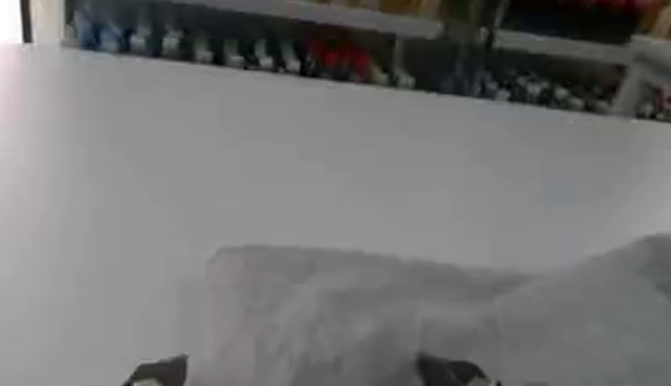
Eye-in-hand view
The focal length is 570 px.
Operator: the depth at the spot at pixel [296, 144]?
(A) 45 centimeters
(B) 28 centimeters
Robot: A
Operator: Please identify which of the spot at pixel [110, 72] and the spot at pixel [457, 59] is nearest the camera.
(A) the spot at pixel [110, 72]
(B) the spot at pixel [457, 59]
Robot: A
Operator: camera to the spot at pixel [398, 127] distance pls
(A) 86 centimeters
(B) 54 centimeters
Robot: B
